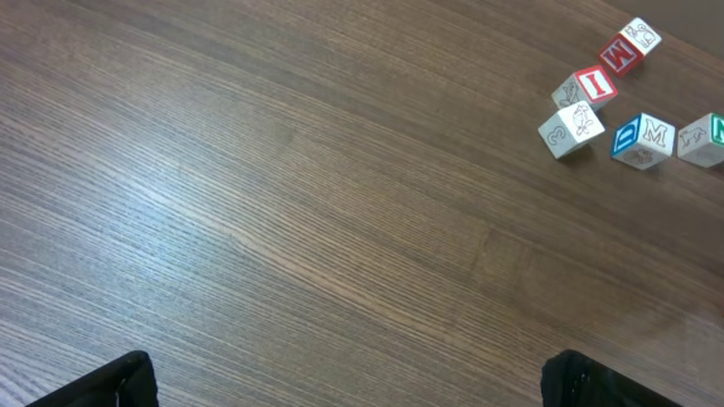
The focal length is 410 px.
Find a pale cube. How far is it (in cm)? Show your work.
Location: (573, 126)
Edge pixels: (558, 110), (581, 145)
Size in the image = sqrt((581 - 558)**2 + (145 - 110)**2) = 42 px
Physical size ~ 3.2 cm
Depth = focal length * physical size / size in the image = 410 * 3.2 / 42 = 31.2 cm
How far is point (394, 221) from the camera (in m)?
0.30
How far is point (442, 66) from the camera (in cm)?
34.5
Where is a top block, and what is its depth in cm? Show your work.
Location: (637, 39)
Edge pixels: (616, 35), (641, 60)
Size in the image = sqrt((641 - 616)**2 + (60 - 35)**2) = 35 px
Physical size ~ 3.0 cm
Depth = focal length * physical size / size in the image = 410 * 3.0 / 35 = 35.1 cm
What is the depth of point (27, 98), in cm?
27.9
